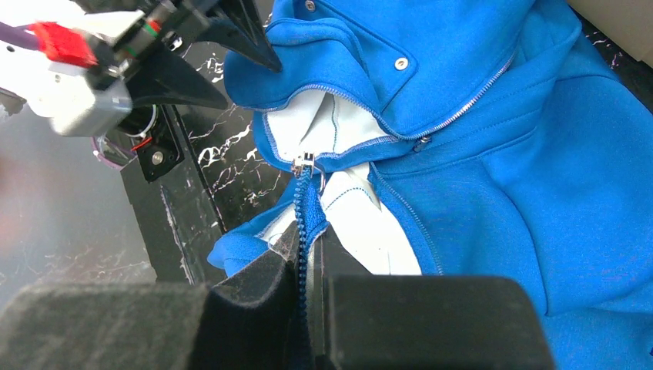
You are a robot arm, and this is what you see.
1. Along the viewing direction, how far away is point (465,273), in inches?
Along the camera's viewing axis, point (465,273) is 11.1 inches out.
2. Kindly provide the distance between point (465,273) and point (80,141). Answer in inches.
Straight-line distance, point (465,273) to point (80,141): 25.0 inches.
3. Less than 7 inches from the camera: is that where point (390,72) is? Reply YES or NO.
NO
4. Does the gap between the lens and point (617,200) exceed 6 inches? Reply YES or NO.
YES
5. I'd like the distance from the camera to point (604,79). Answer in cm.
The distance between the lens and point (604,79) is 28.4 centimeters.
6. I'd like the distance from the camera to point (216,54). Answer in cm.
In camera coordinates, point (216,54) has a depth of 49.6 centimeters.
